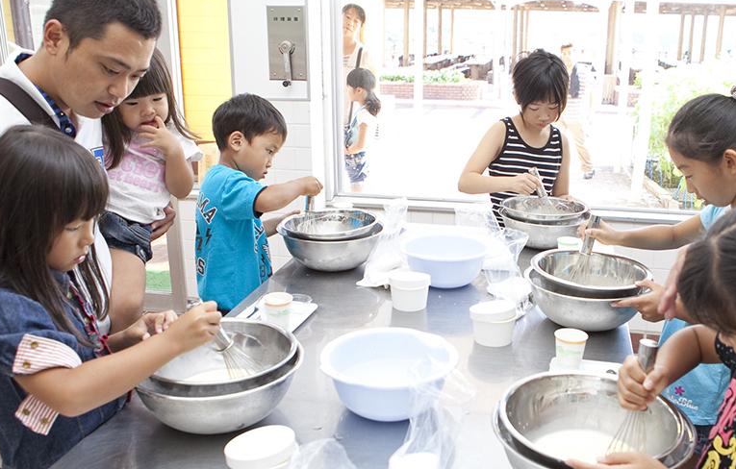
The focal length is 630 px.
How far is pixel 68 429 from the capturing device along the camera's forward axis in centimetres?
127

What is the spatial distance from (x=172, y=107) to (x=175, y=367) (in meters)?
1.16

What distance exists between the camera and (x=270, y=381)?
1204 mm

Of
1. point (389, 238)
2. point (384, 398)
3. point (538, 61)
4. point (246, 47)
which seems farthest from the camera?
point (246, 47)

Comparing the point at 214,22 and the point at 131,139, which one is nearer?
the point at 131,139

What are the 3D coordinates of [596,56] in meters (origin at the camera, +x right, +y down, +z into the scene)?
(1.41, -1.10, 3.93)

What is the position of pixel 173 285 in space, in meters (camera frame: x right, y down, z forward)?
(-1.26, 0.33, 4.11)

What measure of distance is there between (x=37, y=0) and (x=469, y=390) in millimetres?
3898

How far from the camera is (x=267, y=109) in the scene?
2.26 meters

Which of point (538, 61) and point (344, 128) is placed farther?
point (344, 128)

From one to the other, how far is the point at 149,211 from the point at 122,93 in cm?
81

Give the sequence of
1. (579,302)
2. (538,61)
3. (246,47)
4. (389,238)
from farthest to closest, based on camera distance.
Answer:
(246,47)
(538,61)
(389,238)
(579,302)

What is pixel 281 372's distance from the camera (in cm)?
123

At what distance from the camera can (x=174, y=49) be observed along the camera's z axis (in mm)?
3900

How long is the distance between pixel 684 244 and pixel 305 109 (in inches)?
89.0

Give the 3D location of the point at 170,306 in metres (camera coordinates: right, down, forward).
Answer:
(-1.30, 0.47, 4.18)

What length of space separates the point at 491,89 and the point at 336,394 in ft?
11.0

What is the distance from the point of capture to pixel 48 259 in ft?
3.94

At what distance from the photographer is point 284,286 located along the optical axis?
6.62ft

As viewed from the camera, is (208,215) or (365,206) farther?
(365,206)

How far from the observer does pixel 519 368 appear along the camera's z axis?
4.89ft

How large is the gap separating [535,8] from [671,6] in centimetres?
76

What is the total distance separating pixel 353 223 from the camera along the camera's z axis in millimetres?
2376
